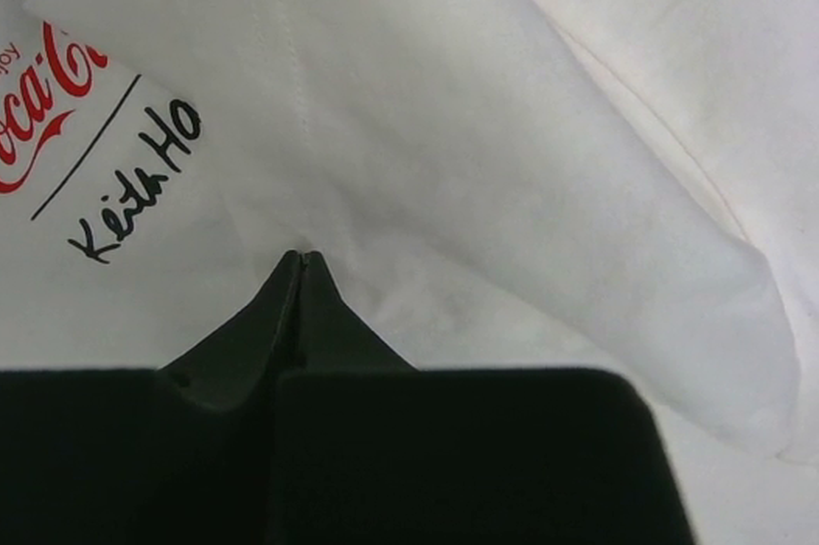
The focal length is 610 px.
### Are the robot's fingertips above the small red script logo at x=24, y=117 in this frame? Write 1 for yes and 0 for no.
0

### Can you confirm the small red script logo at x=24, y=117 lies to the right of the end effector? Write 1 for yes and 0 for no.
0

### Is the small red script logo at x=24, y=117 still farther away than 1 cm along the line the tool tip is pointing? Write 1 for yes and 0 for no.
1

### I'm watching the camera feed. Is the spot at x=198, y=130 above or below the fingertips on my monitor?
above

